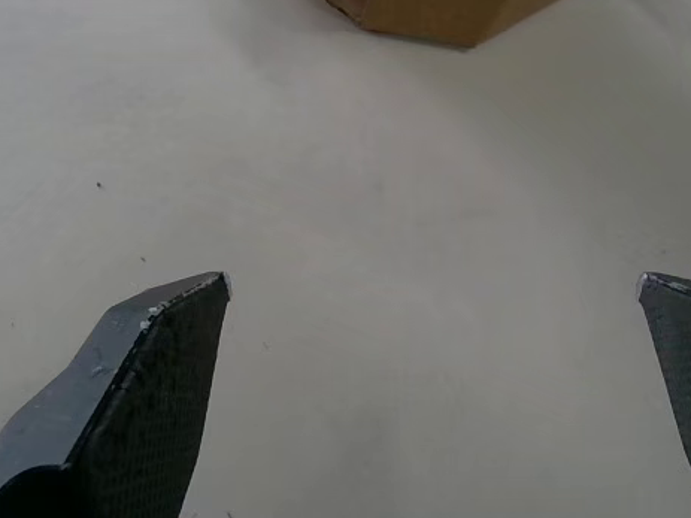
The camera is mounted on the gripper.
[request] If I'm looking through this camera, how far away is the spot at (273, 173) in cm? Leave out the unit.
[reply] 13.7
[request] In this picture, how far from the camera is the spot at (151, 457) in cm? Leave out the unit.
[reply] 7.1
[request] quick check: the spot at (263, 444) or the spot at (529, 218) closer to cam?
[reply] spot at (263, 444)
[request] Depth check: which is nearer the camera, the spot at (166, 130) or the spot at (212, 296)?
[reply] spot at (212, 296)
